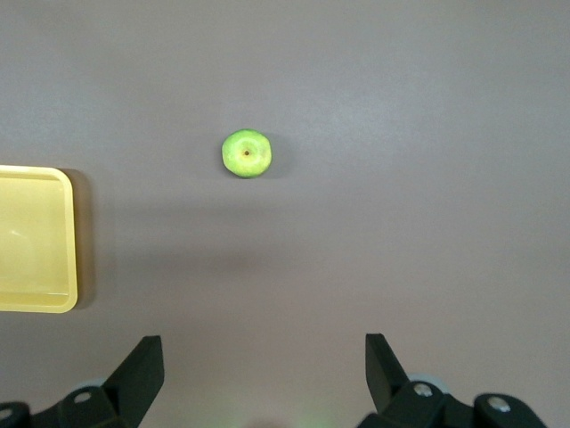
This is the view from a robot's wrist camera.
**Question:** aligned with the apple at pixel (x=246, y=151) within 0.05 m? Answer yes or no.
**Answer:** No.

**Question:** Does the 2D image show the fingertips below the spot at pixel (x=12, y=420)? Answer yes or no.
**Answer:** No.

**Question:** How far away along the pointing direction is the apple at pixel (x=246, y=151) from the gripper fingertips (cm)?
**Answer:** About 39.5 cm.

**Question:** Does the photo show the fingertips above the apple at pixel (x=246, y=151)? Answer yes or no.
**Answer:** No.

